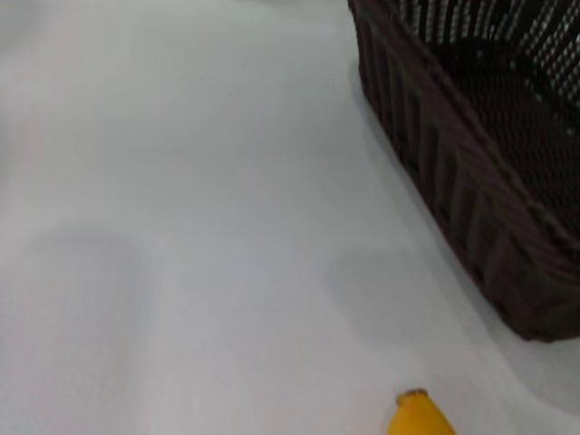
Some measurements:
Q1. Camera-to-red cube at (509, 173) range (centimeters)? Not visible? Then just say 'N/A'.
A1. N/A

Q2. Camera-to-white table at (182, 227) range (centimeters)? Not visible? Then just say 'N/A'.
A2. 34.0 cm

